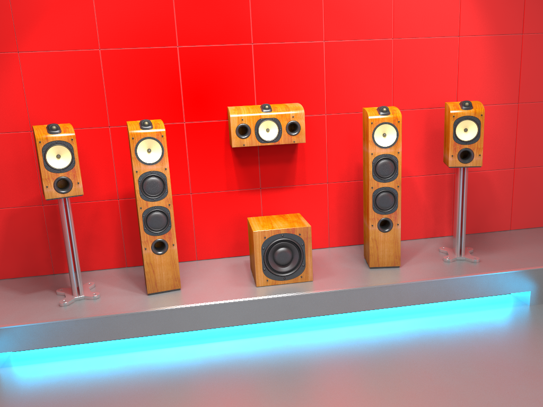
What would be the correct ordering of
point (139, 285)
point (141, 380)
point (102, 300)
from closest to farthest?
point (141, 380)
point (102, 300)
point (139, 285)

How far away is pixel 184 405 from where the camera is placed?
221 cm

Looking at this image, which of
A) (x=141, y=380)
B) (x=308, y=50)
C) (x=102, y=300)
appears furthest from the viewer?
(x=308, y=50)

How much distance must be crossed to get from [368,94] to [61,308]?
2462 millimetres

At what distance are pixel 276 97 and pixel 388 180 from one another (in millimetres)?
975

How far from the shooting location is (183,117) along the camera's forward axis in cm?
322

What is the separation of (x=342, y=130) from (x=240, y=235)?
1062 millimetres

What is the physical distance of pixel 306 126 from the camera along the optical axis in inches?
132

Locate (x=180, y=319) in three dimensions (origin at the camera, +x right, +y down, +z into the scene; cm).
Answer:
(-52, 66, 269)

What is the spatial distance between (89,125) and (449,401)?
8.76 feet

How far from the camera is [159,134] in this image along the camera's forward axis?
2700 millimetres

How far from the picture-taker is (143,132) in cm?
267

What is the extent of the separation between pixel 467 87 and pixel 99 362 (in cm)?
309

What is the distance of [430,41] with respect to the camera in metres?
3.36

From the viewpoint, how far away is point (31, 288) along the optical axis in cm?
307

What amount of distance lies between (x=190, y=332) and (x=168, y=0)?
2.12 meters

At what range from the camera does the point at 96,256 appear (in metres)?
3.33

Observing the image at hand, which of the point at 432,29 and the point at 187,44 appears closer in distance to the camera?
the point at 187,44

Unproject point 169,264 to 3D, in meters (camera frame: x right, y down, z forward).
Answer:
(-0.62, 0.37, 2.87)

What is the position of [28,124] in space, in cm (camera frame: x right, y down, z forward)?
(-159, -52, 308)

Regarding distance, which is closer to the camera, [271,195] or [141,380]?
[141,380]

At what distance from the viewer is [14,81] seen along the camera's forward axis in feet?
9.90

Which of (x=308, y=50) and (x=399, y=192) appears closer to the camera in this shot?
(x=399, y=192)
